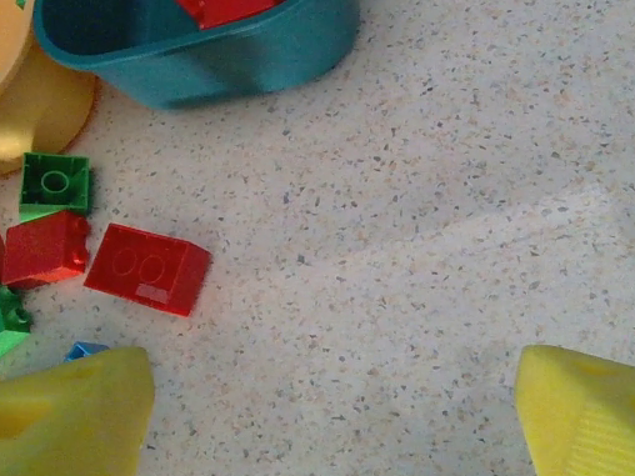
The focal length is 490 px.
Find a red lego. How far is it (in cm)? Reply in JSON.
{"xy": [155, 271], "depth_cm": 21.8}
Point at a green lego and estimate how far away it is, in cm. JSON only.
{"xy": [55, 181], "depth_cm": 26.3}
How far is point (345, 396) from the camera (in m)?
0.20
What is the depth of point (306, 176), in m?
0.24
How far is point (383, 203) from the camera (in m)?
0.22
